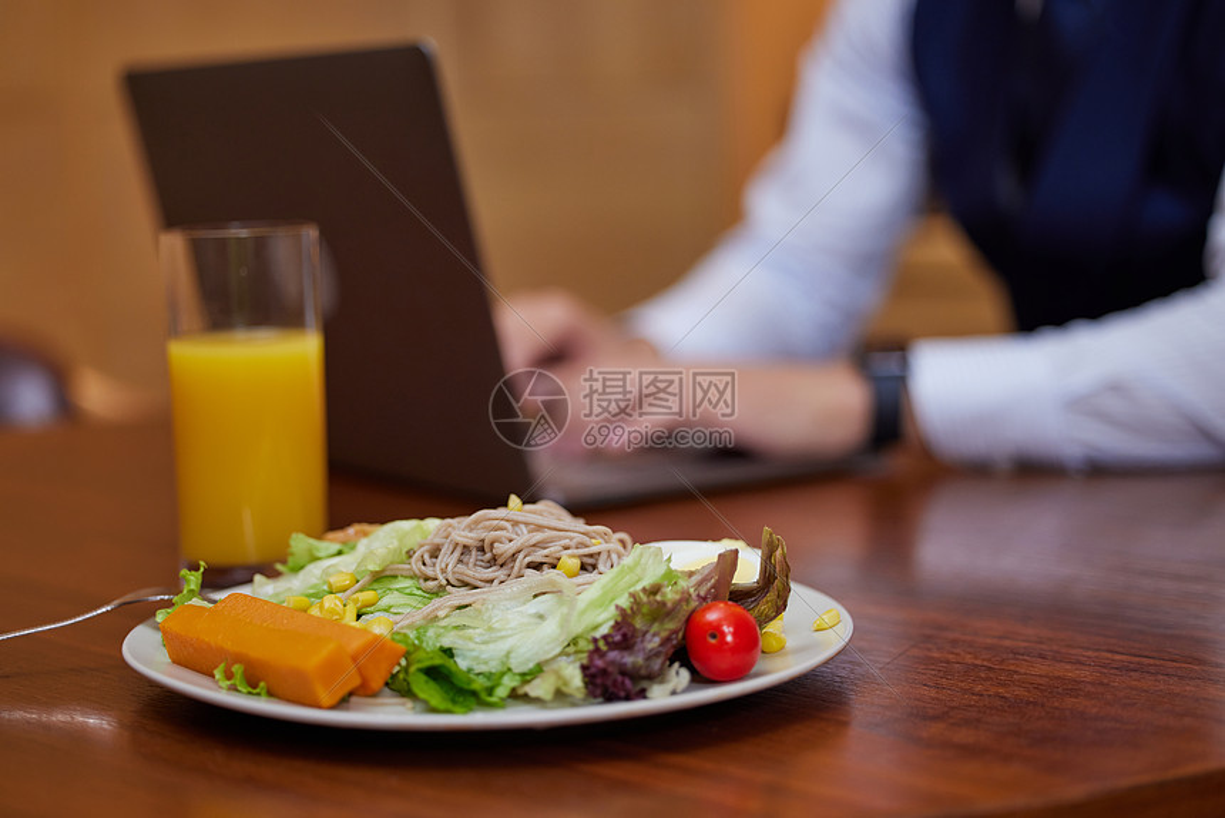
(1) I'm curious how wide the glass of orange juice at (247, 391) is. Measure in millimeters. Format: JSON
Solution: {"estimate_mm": 64}
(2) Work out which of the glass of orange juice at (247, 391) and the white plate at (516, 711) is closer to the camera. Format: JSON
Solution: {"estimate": "white plate"}
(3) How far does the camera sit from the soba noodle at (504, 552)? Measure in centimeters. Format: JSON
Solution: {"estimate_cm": 70.4}
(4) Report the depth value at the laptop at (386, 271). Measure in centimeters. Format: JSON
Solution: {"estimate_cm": 99.1}
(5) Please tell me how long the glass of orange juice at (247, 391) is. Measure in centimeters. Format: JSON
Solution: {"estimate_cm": 15.4}
